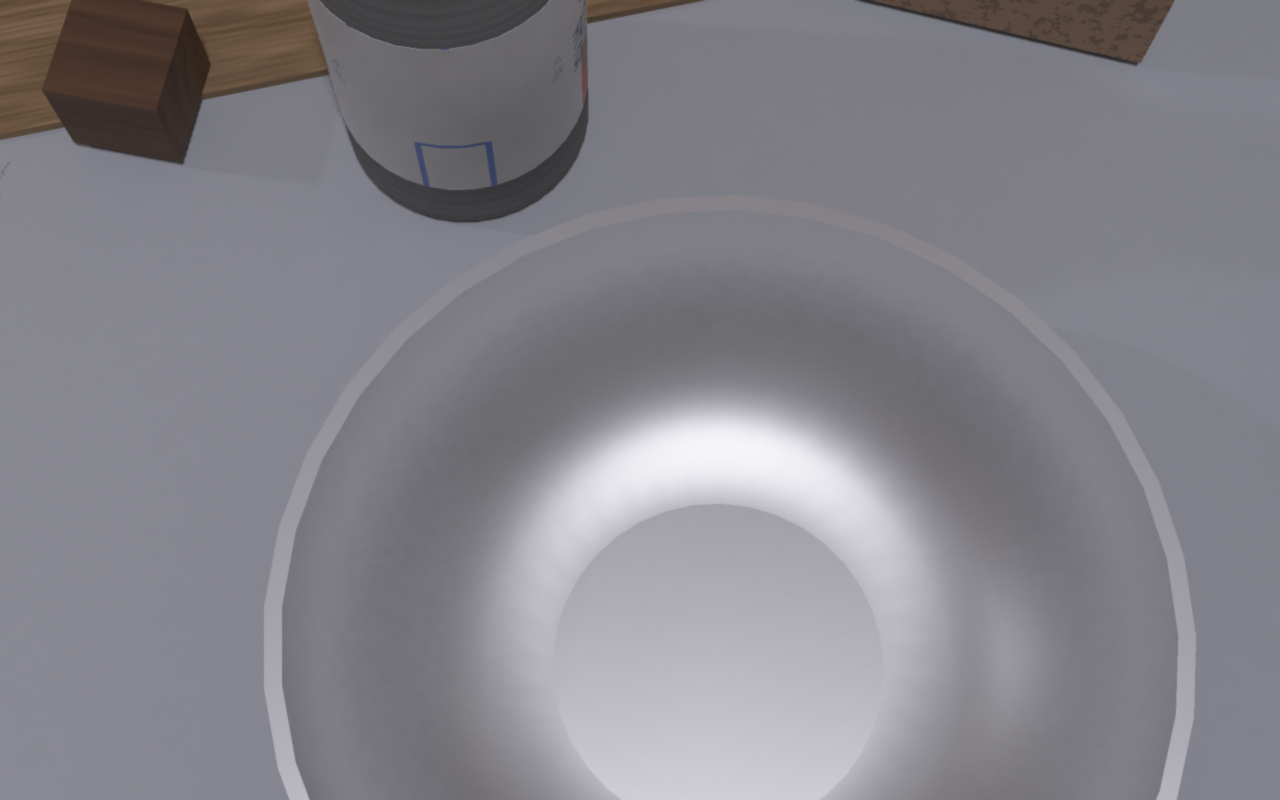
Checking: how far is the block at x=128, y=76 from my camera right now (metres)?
~0.369 metres
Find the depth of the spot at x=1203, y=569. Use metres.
~0.367 metres
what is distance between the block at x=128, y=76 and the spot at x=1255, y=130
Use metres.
~0.231 metres
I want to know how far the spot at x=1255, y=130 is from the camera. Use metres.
~0.397 metres
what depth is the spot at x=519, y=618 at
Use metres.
~0.358 metres
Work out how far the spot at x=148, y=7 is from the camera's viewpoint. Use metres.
~0.374 metres
